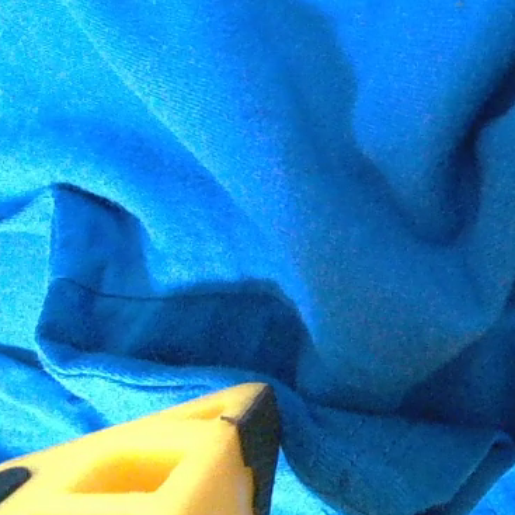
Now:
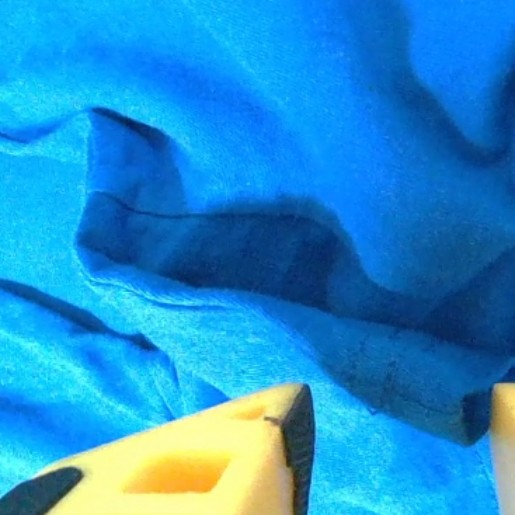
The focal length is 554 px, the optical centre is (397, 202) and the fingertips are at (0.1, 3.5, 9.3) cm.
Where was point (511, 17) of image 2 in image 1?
[443, 91]
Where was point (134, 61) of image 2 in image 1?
[91, 134]
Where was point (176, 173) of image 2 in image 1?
[139, 251]
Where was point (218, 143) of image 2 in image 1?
[172, 223]
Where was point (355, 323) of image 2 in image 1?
[321, 408]
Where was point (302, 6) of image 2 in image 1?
[232, 83]
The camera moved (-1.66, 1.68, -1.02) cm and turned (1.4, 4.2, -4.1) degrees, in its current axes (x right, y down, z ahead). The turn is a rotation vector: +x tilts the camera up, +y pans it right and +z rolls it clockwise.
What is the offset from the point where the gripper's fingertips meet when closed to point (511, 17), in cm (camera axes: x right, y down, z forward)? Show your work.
In image 1: (443, 91)
Lens distortion: small
Without the rotation = (443, 91) rotated by (-1.4, -4.2, 4.1) degrees = (409, 108)
Shift in x = 409 − 511 = -102 px
Pixels from centre = 409 − 397 = 12 px
Depth = (focal length × move right − pixels from centre × move ahead) / shift = (554 × (-1.66) − 12 × (-1.02)) / (-102) = (-919.64 − (-12.24)) / (-102) = -907.4 / (-102) = 8.9 cm
Right of the camera = (x − centre x) × depth / focal length = (511 − 397) × 8.9 / 554 = 1.8 cm
Down from the camera = (y − centre y) × depth / focal length = (17 − 202) × 8.9 / 554 = -3.0 cm
Offset = (right, down, depth) − fingertips = (1.8, -3.0, 8.9) − (0.1, 3.5, 9.3) = (1.7, -6.5, -0.4) cm
Between the fingers? no
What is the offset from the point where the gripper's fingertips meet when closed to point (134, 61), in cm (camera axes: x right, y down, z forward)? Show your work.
In image 1: (91, 134)
Lens distortion: small
Without the rotation = (91, 134) rotated by (-1.4, -4.2, 4.1) degrees = (42, 121)
Shift in x = 42 − 134 = -92 px
Pixels from centre = 42 − 397 = -355 px
Depth = (focal length × move right − pixels from centre × move ahead) / shift = (554 × (-1.66) − (-355) × (-1.02)) / (-92) = (-919.64 − 362.1) / (-92) = -1281.74 / (-92) = 13.9 cm
Right of the camera = (x − centre x) × depth / focal length = (134 − 397) × 13.9 / 554 = -6.6 cm
Down from the camera = (y − centre y) × depth / focal length = (61 − 202) × 13.9 / 554 = -3.5 cm
Offset = (right, down, depth) − fingertips = (-6.6, -3.5, 13.9) − (0.1, 3.5, 9.3) = (-6.7, -7.0, 4.6) cm
Between the fingers? no
